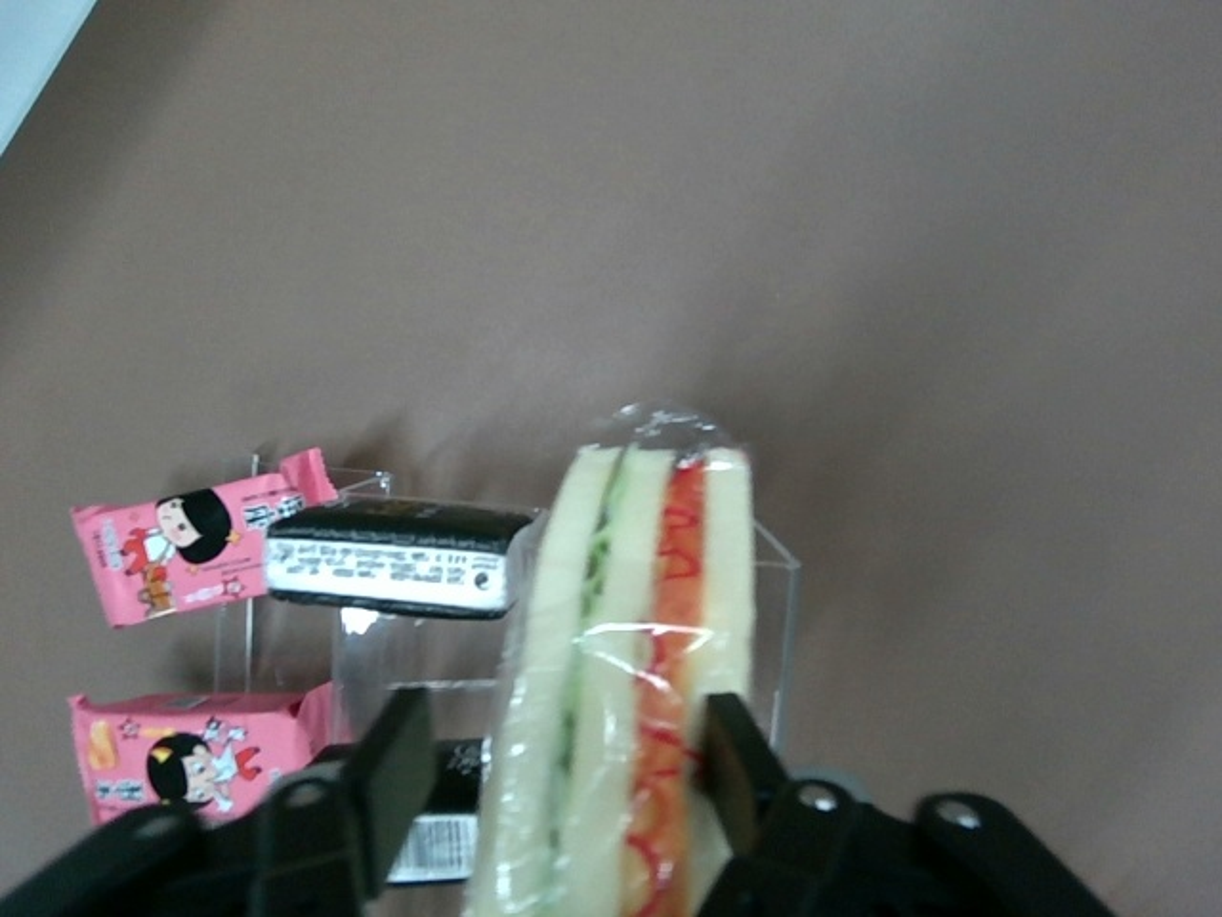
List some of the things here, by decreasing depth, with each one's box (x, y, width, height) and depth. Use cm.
- clear acrylic stand: [214, 455, 179, 238]; 37.4 cm
- clear acrylic stand: [332, 523, 468, 232]; 36.6 cm
- pink snack package: [69, 684, 263, 141]; 30.9 cm
- pink snack package: [73, 449, 265, 178]; 30.4 cm
- black snack package: [388, 739, 95, 146]; 22.8 cm
- black snack package: [265, 499, 273, 120]; 22.1 cm
- plastic wrapped sandwich: [464, 409, 290, 508]; 16.0 cm

